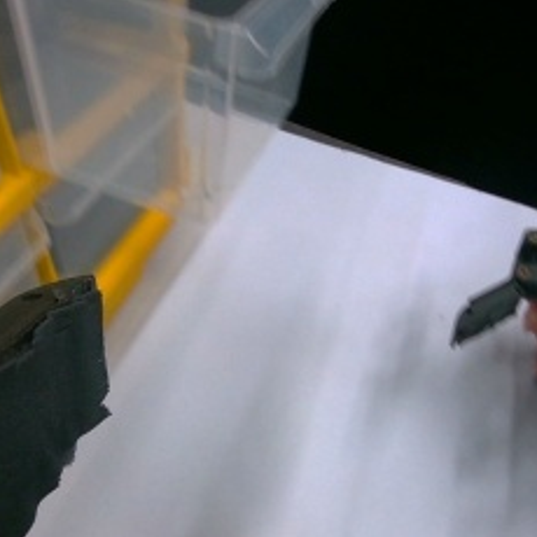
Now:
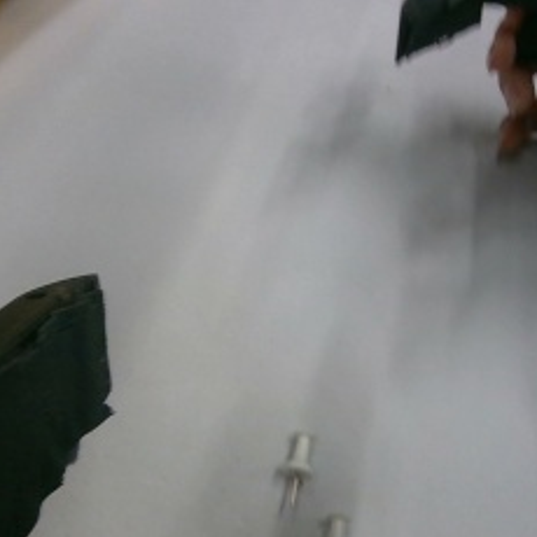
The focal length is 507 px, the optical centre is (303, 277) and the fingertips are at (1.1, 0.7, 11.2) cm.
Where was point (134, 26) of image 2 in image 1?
[242, 271]
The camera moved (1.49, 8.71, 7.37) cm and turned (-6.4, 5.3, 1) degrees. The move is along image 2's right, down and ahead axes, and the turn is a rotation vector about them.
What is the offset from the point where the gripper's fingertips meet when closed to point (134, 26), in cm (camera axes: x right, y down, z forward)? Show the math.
Same point in image 1: (242, 271)
Lens distortion: small
With the camera's turn undone = (242, 271) rotated by (6.4, -5.3, -1) degrees = (192, 215)
Shift in y = 215 - 26 = 189 px
Pixels from centre = 215 - 277 = -62 px
Depth = (focal length · move down - pixels from centre · move ahead) / shift = (507 · 8.71 - (-62) · 7.37) / 189 = (4415.97 - (-456.94)) / 189 = 4872.91 / 189 = 25.8 cm
Right of the camera ≈ -8.7 cm
Down from the camera ≈ -12.9 cm
Offset = (right, down, depth) - fingertips = (-8.7, -12.9, 25.8) - (1.1, 0.7, 11.2) = (-9.8, -13.6, 14.6) cm
Would the fingertips close on that exact spot? no
